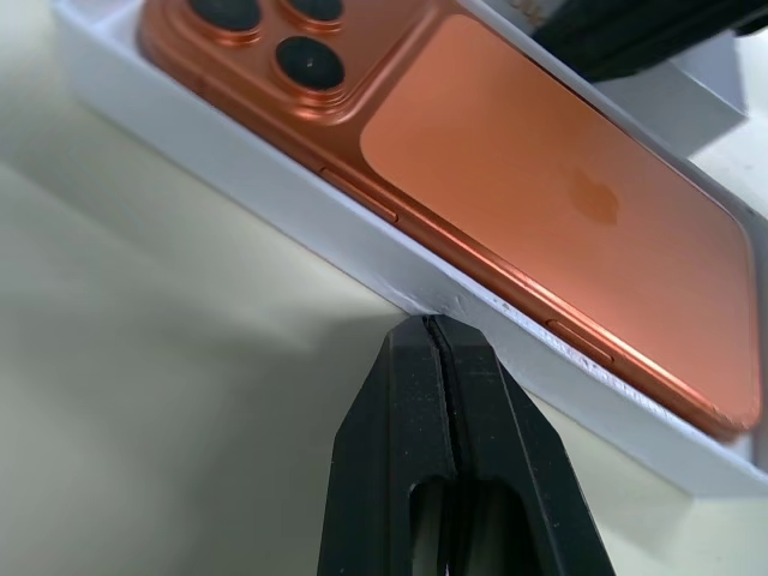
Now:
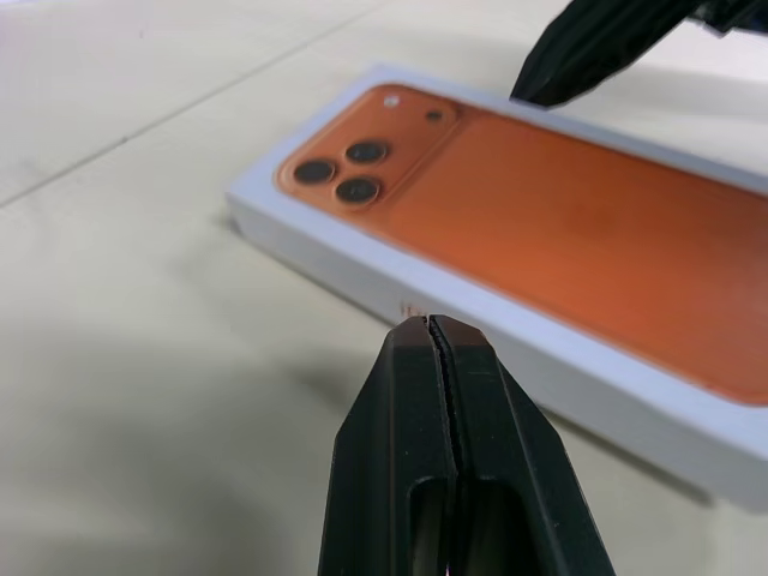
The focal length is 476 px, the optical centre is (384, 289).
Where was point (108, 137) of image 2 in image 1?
out of view
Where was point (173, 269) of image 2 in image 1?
out of view
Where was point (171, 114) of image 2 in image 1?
out of view
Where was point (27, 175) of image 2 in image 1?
out of view
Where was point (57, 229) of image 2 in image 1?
out of view
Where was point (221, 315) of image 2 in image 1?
out of view
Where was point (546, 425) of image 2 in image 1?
on the gripper
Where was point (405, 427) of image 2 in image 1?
on the gripper
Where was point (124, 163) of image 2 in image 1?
out of view
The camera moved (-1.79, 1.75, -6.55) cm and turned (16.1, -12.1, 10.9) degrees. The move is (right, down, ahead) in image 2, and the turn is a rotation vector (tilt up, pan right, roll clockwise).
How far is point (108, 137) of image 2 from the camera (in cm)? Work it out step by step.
Same point in image 1: out of view, so can't triangulate
Estimated depth ≈ 23.2 cm
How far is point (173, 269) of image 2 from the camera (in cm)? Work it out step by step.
Same point in image 1: out of view, so can't triangulate
Estimated depth ≈ 17.0 cm
